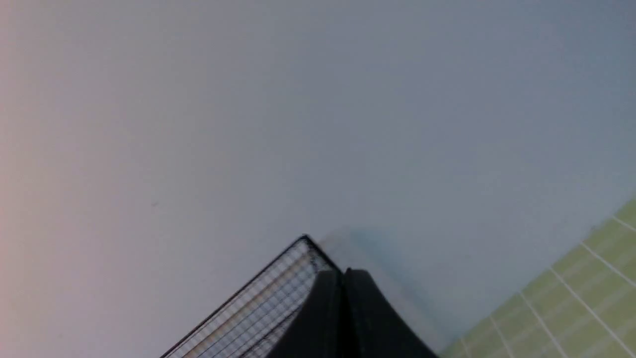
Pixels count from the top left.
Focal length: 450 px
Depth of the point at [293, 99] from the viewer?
It's about 49.0 cm away.
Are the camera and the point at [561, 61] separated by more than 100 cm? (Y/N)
N
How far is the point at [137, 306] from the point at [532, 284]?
That's roughly 49.4 cm.
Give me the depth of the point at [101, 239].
Around 53.1 cm.
